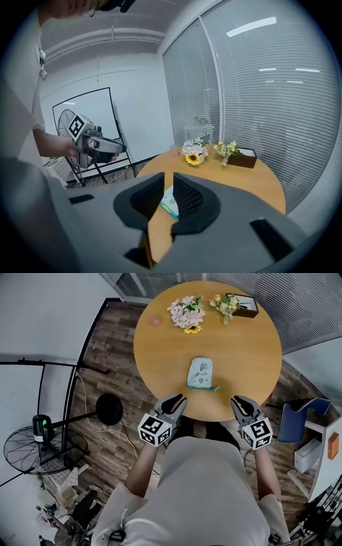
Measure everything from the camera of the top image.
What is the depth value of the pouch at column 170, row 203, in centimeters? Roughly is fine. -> 31 centimeters.
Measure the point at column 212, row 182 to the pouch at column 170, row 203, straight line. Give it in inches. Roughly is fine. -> 14 inches.
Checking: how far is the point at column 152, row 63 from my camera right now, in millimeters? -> 1493 millimeters.
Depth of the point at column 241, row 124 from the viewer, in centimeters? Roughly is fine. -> 63 centimeters.
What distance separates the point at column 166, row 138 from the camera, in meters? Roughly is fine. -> 2.05 meters.
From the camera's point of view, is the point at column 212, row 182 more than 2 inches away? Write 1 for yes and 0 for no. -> 1
